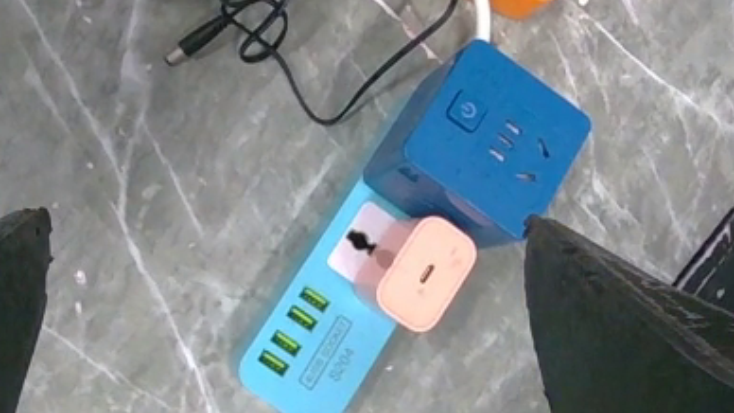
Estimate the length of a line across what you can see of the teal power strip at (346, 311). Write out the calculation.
Actual size ≈ 4.9 cm
Edge pixels: (294, 278), (389, 340)
Size in pixels = sqrt((389 - 294)^2 + (340 - 278)^2) = 113 px
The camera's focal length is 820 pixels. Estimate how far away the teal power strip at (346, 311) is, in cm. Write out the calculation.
Depth = focal length * actual size / size in pixels = 820 * 4.9 / 113 = 35.6 cm
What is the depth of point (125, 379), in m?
0.356
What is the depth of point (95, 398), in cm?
35.3
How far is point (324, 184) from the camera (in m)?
0.387
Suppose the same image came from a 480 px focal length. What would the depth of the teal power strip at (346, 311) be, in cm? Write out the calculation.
Depth = focal length * actual size / size in pixels = 480 * 4.9 / 113 = 20.8 cm
